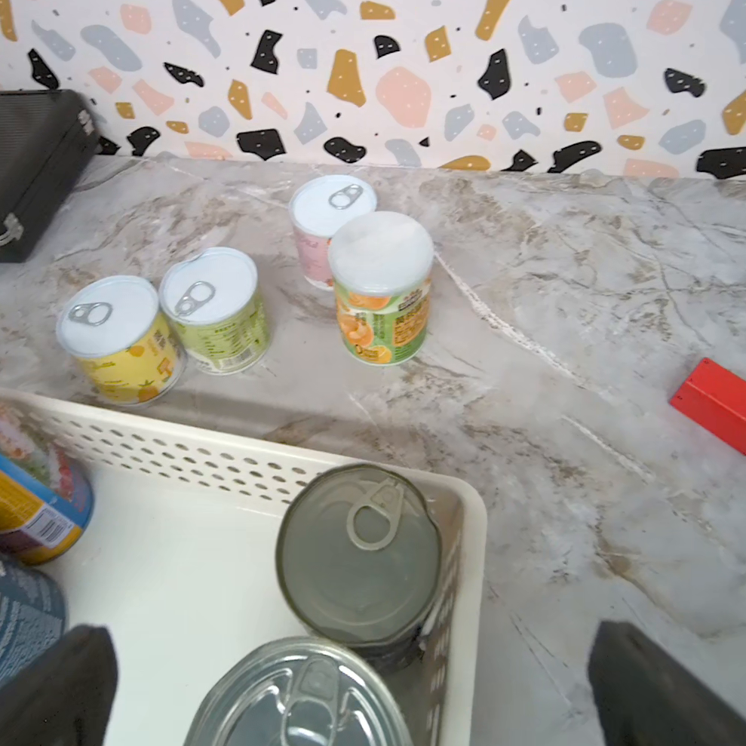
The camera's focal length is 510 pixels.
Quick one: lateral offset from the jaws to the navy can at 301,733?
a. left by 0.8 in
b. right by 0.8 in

a

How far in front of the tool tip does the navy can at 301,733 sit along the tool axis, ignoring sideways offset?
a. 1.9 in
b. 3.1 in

a

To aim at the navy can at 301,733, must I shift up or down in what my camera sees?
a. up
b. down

b

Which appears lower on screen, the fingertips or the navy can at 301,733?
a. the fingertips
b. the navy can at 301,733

b

